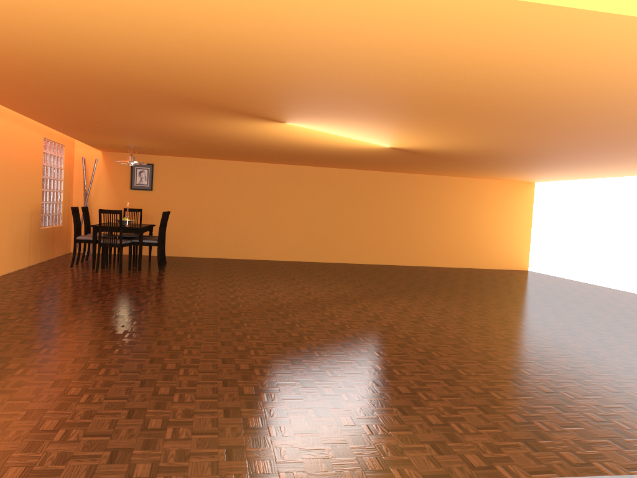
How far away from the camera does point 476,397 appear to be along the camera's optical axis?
9.65ft

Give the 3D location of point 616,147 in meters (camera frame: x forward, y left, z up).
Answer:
(5.36, -2.90, 0.88)

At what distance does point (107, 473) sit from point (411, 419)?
134 cm

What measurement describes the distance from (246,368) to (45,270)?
4730mm

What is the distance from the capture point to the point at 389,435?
2361mm

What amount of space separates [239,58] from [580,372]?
112 inches

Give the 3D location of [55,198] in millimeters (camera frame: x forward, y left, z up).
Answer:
(8235, 3923, 599)

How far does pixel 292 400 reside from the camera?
8.96 feet

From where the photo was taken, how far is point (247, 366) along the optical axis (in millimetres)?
3254

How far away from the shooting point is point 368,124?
4823 mm

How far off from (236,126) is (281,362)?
2.81 meters

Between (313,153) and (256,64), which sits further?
(313,153)

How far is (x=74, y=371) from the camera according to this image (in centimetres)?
299

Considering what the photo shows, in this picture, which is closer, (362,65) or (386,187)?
(362,65)

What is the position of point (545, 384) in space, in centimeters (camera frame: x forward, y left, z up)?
(324, -133, -86)

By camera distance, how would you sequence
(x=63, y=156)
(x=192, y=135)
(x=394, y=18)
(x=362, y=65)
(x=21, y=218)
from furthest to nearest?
(x=63, y=156) > (x=21, y=218) > (x=192, y=135) > (x=362, y=65) > (x=394, y=18)

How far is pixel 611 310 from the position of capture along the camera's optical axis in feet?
20.4

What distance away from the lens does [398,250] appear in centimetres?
1027

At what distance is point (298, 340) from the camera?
399cm

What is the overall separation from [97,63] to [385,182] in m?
7.42

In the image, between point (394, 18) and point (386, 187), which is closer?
point (394, 18)

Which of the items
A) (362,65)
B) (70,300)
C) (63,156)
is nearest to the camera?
(362,65)

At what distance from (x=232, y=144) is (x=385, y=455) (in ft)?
17.9
